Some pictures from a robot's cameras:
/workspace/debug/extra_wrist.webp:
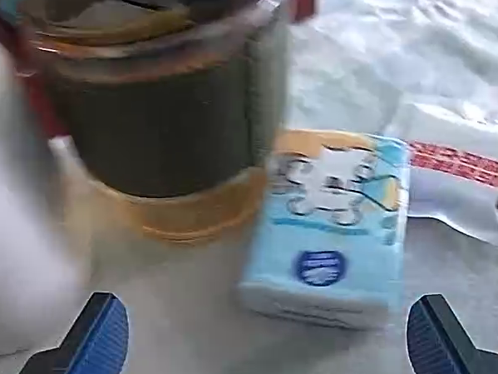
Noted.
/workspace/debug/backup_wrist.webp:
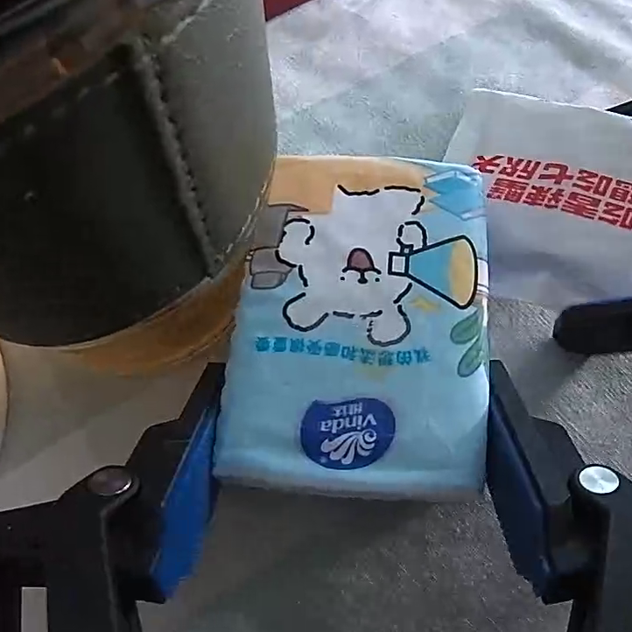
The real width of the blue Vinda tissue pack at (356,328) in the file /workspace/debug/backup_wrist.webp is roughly 2.0 inches.
